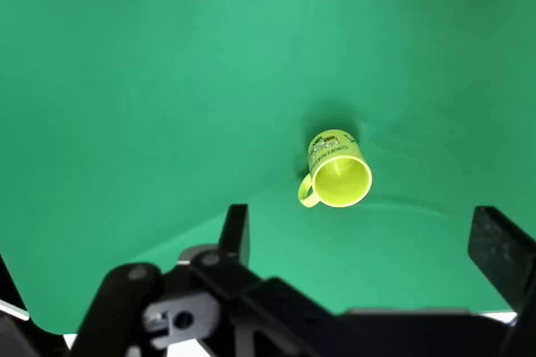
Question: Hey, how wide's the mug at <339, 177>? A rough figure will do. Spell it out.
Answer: Nine centimetres

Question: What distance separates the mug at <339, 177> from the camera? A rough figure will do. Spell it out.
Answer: Sixty-six centimetres

